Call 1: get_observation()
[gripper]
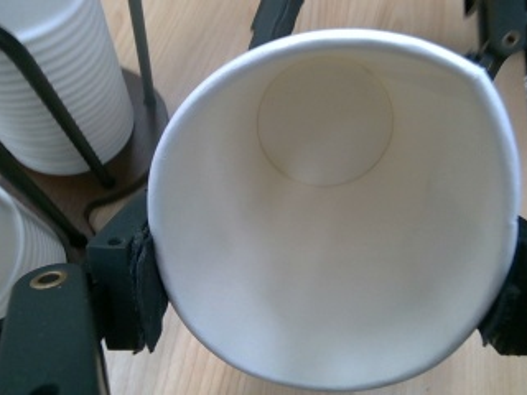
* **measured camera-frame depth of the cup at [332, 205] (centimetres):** 13.7
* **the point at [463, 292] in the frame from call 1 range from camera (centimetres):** 7.6
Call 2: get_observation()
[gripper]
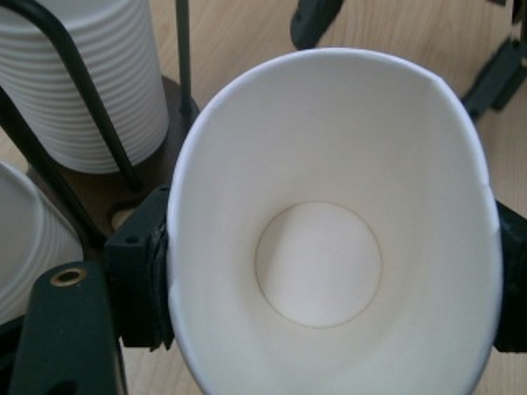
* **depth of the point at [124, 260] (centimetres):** 6.8
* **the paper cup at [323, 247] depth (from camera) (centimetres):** 15.0
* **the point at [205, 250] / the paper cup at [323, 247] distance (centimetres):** 7.4
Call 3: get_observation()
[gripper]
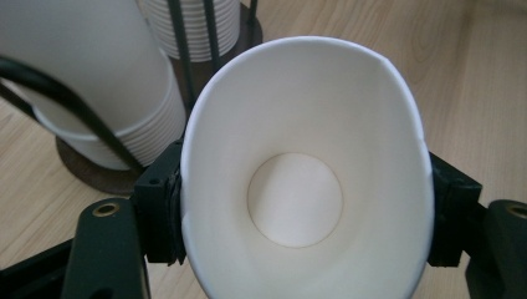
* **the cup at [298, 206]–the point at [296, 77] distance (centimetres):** 7.6
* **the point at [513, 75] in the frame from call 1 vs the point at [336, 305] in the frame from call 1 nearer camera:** point at [336, 305] in the frame from call 1
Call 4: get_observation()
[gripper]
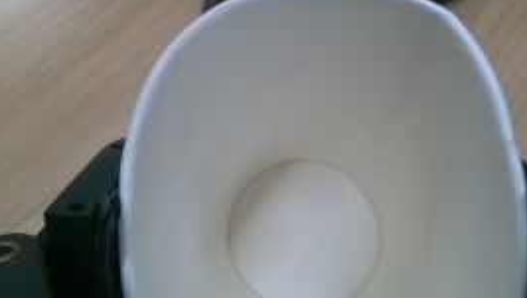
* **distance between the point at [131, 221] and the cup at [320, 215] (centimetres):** 8.5
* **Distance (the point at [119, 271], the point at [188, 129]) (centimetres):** 3.3
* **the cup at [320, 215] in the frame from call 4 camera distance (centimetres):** 14.6
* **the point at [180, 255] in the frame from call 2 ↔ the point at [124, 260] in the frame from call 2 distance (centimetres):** 1.1
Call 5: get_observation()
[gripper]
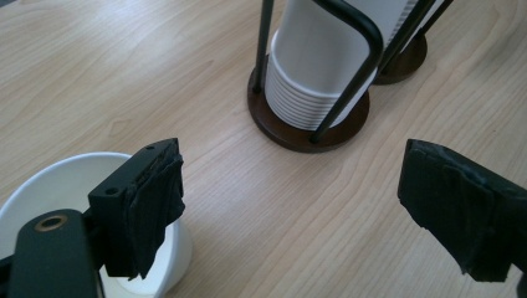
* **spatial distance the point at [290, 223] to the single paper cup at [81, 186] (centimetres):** 13.5
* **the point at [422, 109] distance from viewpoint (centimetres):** 25.0
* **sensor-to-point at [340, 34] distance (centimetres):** 13.8
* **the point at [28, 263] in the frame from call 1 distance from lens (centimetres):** 15.1
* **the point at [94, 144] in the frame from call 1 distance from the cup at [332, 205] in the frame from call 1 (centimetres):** 13.9
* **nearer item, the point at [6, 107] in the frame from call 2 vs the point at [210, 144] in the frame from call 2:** point at [210, 144] in the frame from call 2
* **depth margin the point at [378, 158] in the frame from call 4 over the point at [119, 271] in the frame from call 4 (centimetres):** 5.0
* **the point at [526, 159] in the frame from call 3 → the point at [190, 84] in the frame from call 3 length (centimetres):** 28.7
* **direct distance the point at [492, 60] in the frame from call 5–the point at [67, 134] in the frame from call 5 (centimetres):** 41.2
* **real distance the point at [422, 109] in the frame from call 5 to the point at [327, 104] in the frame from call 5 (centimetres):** 12.5
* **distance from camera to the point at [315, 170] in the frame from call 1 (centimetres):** 14.8
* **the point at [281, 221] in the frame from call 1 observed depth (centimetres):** 12.5
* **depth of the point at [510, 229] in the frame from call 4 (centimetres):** 7.3
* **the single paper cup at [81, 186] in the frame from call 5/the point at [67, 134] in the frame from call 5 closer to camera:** single paper cup at [81, 186] in the frame from call 5
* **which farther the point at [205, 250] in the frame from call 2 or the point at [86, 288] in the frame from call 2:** point at [205, 250] in the frame from call 2
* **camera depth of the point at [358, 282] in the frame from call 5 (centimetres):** 18.8
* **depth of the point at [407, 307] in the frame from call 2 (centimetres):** 9.5
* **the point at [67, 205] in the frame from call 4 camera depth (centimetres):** 6.8
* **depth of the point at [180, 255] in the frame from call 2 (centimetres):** 7.5
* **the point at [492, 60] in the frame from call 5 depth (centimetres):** 28.1
